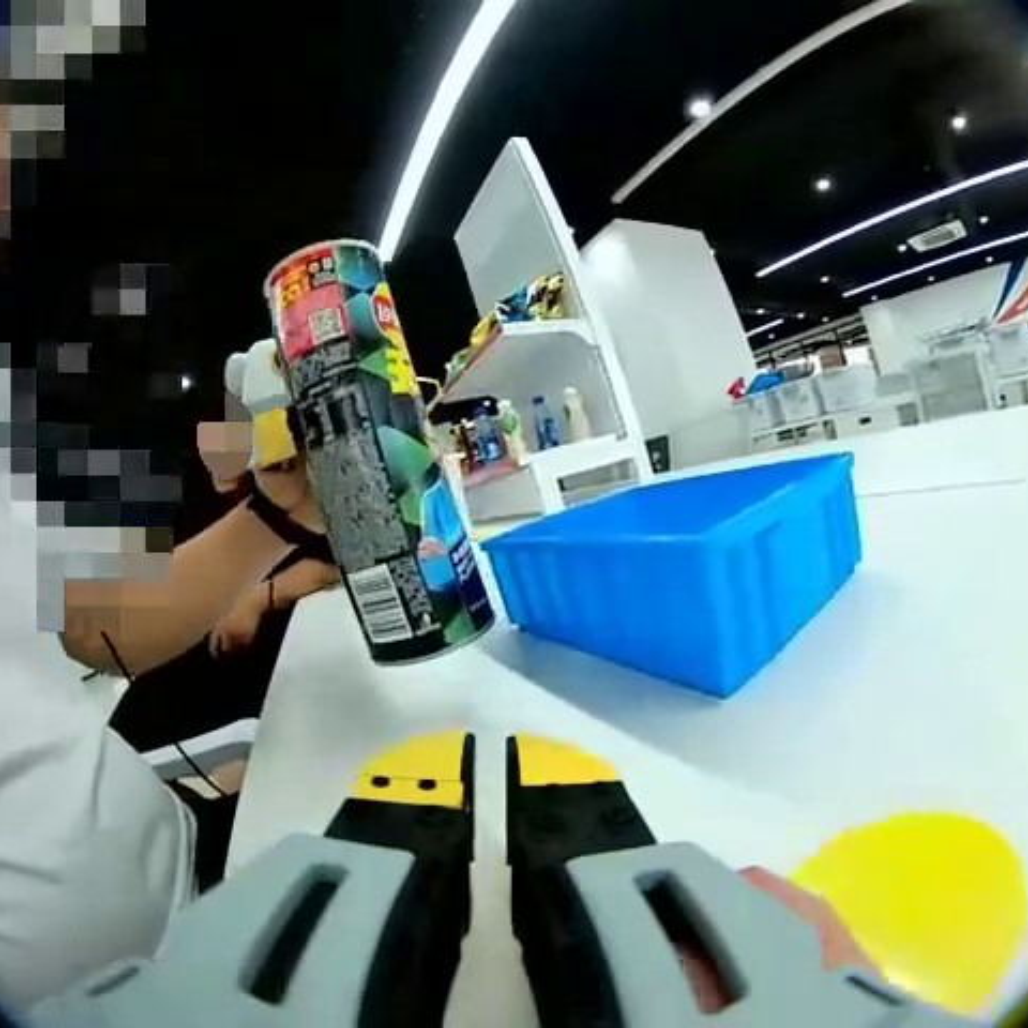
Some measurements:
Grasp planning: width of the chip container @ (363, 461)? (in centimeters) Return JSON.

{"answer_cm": 5.7}

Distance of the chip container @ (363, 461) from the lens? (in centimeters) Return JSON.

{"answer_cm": 18.8}

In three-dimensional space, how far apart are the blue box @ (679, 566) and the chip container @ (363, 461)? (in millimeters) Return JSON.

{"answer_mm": 137}

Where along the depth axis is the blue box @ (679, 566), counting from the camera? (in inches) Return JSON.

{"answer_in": 6.4}

